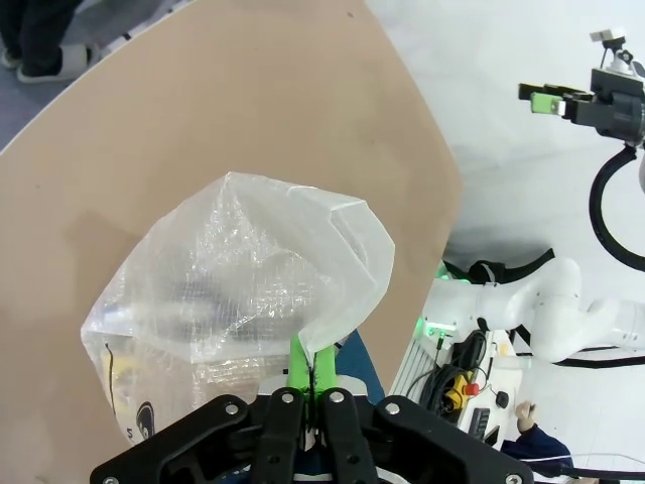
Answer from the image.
(1) Okay, the surface at <80, 260> versus the surface at <171, 202>: which one's closer to the camera? Reply in plain English.
Solution: The surface at <80, 260>, I think.
(2) What depth does the camera see the surface at <518, 193> at (cm)? No need to be exact. Reply in plain English.
Solution: It's roughly 136 centimetres from the lens.
(3) Hey, which is nearer the camera, the surface at <117, 76> or the surface at <326, 383>? Reply in plain English.
Solution: The surface at <326, 383> is closer to the camera.
